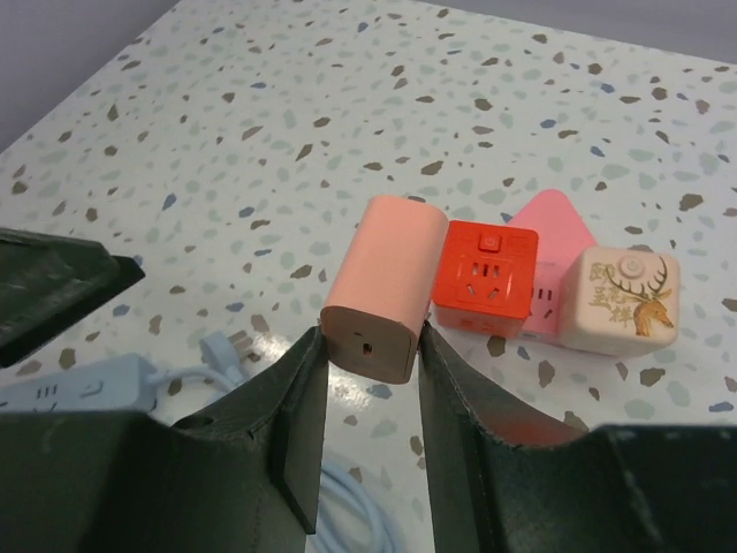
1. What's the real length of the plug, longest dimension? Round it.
2 inches
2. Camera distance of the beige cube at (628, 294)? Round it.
10 inches
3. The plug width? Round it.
1 inch
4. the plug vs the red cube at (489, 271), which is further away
the red cube
